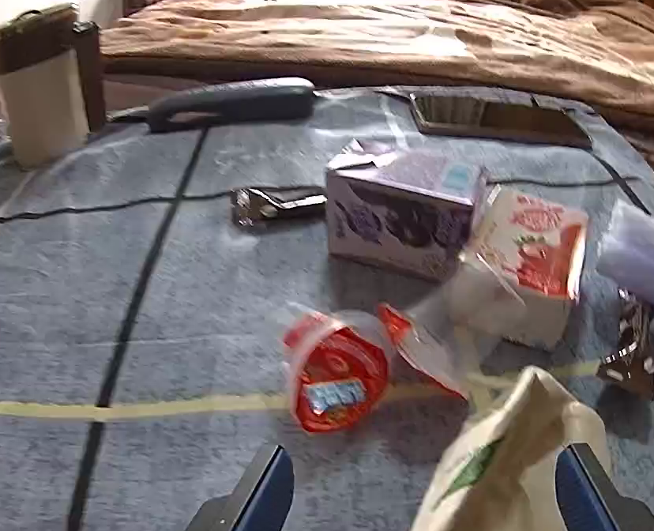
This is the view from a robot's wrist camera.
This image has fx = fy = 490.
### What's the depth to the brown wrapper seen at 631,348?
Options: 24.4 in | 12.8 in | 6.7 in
6.7 in

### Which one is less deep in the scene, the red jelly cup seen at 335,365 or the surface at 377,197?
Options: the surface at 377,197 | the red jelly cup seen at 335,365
the red jelly cup seen at 335,365

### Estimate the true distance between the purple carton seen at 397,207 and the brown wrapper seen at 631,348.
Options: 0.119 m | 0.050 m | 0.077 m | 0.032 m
0.119 m

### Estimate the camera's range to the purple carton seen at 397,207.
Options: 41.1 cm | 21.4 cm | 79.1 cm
21.4 cm

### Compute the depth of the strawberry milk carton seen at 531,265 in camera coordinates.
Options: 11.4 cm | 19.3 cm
19.3 cm

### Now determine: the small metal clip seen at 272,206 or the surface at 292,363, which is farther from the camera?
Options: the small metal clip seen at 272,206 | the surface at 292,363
the small metal clip seen at 272,206

